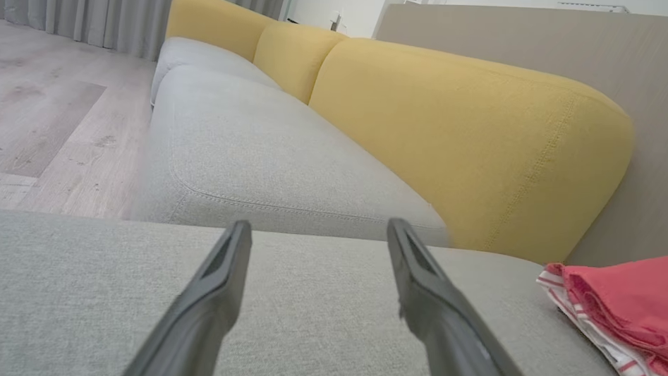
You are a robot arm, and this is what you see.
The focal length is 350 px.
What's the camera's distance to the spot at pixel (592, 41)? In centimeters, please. 88.6 centimeters or so.
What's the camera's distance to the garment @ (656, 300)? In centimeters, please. 32.4 centimeters or so.
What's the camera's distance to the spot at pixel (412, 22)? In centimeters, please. 154.2 centimeters or so.
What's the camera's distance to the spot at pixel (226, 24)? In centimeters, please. 238.2 centimeters or so.
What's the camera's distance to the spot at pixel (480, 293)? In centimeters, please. 36.7 centimeters or so.
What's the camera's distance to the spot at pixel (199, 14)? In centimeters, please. 231.5 centimeters or so.
